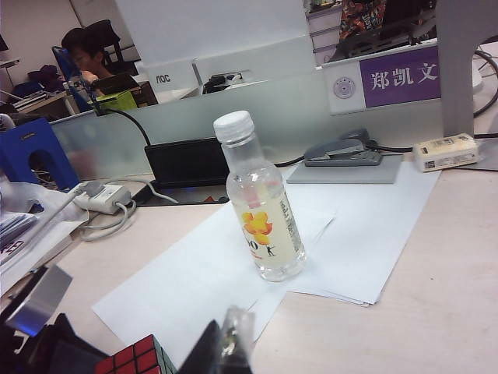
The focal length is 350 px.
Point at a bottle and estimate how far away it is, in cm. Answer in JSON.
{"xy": [254, 186], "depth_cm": 37.3}
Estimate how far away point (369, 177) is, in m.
0.564
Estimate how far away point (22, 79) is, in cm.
354.3
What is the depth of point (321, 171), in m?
0.626
